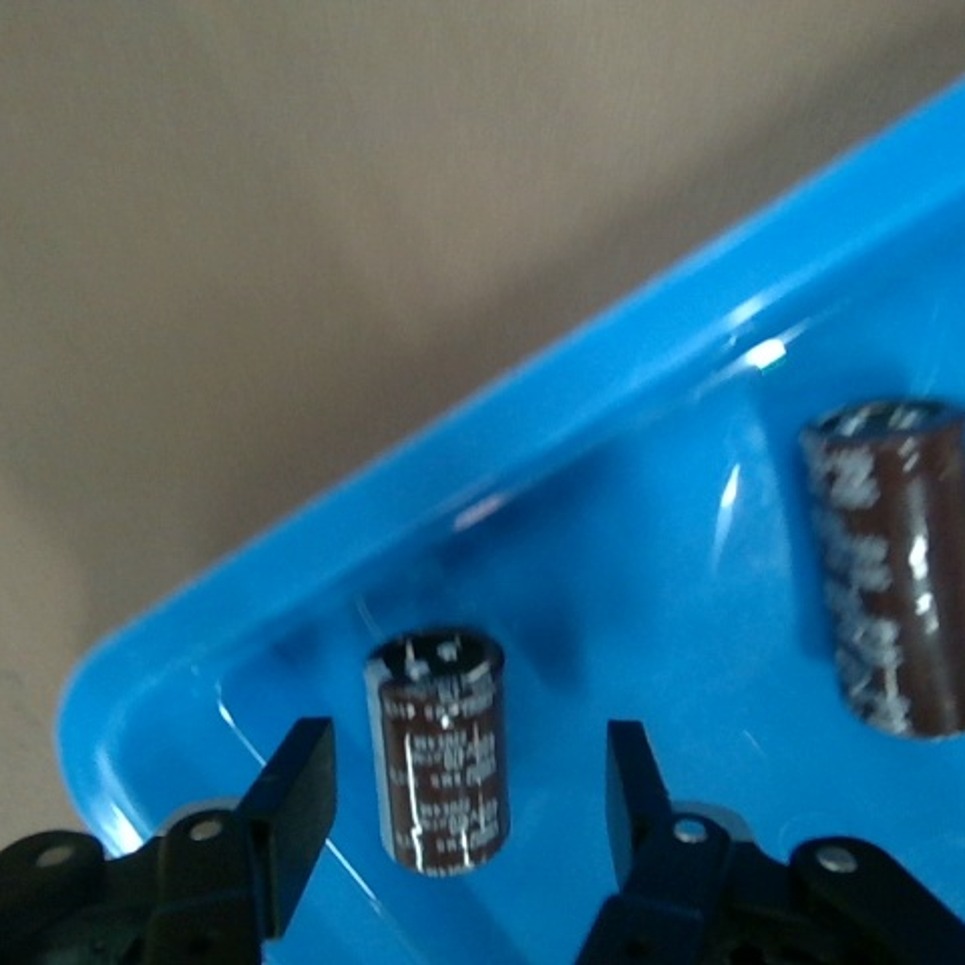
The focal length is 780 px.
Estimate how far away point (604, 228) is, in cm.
15.8
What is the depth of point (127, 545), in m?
0.188
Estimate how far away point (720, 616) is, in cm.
17.6
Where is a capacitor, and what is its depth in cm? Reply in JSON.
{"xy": [437, 714], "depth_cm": 15.7}
